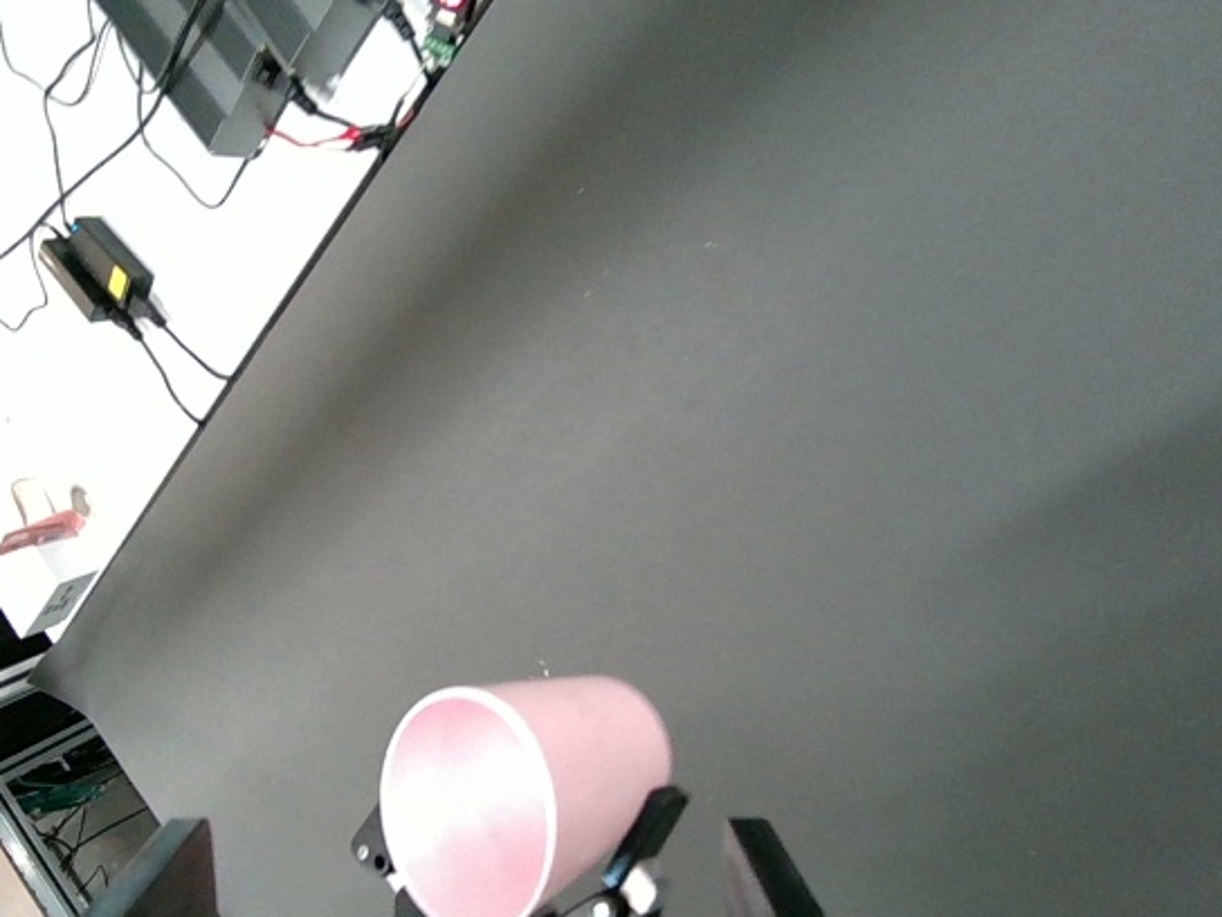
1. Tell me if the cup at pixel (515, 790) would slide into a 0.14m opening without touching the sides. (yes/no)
Yes.
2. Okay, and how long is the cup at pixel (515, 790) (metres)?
Roughly 0.118m.
